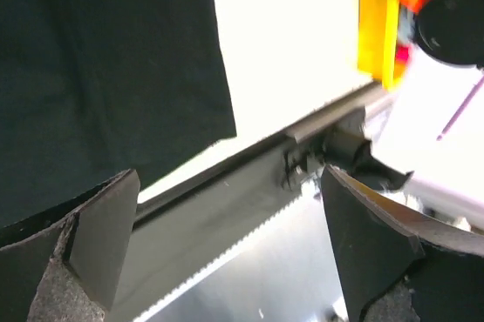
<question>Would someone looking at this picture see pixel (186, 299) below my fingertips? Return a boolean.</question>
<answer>true</answer>
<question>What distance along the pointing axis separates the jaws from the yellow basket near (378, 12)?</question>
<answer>approx. 35.8 centimetres</answer>
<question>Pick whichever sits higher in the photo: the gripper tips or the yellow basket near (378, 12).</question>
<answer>the yellow basket near (378, 12)</answer>
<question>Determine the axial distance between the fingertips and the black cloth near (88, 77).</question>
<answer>approx. 13.7 centimetres</answer>
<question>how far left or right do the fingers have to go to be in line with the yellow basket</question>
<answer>21.0 centimetres right</answer>
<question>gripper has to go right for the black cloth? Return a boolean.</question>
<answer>false</answer>
